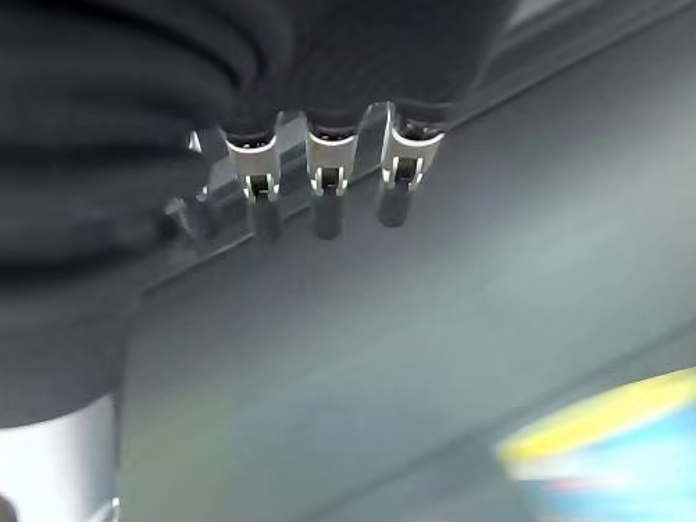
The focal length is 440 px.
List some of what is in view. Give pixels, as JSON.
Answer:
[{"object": "blue can", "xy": [639, 483]}]

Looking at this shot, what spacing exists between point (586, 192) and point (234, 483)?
0.46 meters

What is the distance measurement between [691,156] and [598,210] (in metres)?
0.12

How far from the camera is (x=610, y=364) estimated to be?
42.6 cm

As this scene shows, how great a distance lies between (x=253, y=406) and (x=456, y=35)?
0.40 meters

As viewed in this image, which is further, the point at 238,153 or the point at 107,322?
the point at 238,153

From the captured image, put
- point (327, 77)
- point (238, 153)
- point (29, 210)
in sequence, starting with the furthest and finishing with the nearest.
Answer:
1. point (238, 153)
2. point (327, 77)
3. point (29, 210)

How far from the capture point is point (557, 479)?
22.9 centimetres

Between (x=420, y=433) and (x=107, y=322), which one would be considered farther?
(x=420, y=433)

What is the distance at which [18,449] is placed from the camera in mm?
81

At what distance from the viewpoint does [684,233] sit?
18.76 inches

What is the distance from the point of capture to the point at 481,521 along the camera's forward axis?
1.212 ft

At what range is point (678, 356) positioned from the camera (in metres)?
0.43

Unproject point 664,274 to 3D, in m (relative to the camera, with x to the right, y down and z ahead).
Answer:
(0.303, 0.015, 0.460)

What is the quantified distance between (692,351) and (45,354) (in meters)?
0.52

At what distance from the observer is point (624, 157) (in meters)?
0.51

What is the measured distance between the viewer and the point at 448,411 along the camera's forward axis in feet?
1.34

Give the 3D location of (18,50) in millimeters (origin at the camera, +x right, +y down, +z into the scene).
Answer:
(-30, -19, 38)
